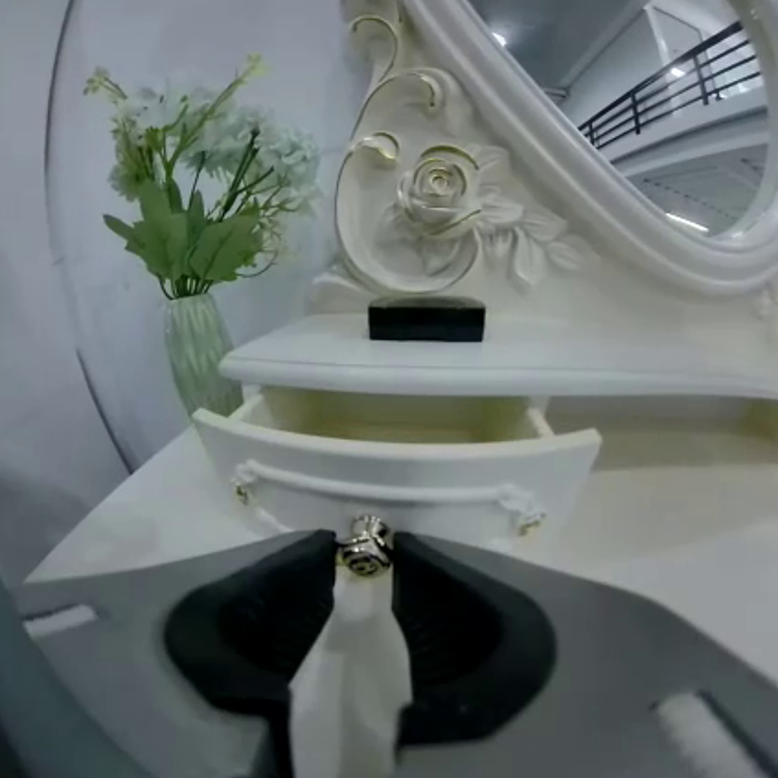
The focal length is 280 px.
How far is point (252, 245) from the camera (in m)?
0.197
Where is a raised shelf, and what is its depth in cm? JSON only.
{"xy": [549, 365], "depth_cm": 11.6}
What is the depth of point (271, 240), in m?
0.214
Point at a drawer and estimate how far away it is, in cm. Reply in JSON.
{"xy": [403, 468], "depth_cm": 10.1}
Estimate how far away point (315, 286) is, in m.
0.245
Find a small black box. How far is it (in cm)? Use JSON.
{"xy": [427, 319], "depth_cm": 14.7}
